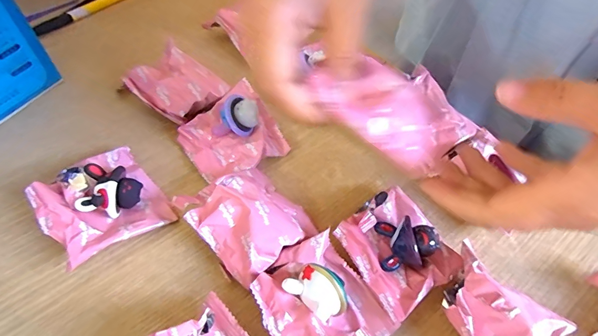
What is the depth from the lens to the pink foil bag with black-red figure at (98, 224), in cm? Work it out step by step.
Opposite edges: (43, 232), (153, 180)
Actual span across the line of sight ≈ 8.2 cm
Span in pixels = √((153 - 43)² + (232 - 180)²) = 122 px
Focal length ≈ 390 px
Distance from the camera = focal length · actual span / span in pixels = 390 · 8.2 / 122 = 26.2 cm
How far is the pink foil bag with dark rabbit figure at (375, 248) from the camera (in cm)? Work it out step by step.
Opposite edges: (370, 199), (442, 284)
Actual span across the line of sight ≈ 7.2 cm
Span in pixels = √((442 - 370)² + (284 - 199)²) = 111 px
Distance from the camera = focal length · actual span / span in pixels = 390 · 7.2 / 111 = 25.3 cm
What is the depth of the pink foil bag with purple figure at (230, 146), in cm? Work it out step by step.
Opposite edges: (194, 165), (269, 113)
Actual span across the line of sight ≈ 7.0 cm
Span in pixels = √((269 - 194)² + (165 - 113)²) = 91 px
Distance from the camera = focal length · actual span / span in pixels = 390 · 7.0 / 91 = 30.0 cm
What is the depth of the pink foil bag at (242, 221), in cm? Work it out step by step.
Opposite edges: (211, 183), (276, 261)
Actual span across the line of sight ≈ 6.7 cm
Span in pixels = √((276 - 211)² + (261 - 183)²) = 102 px
Distance from the camera = focal length · actual span / span in pixels = 390 · 6.7 / 102 = 25.6 cm
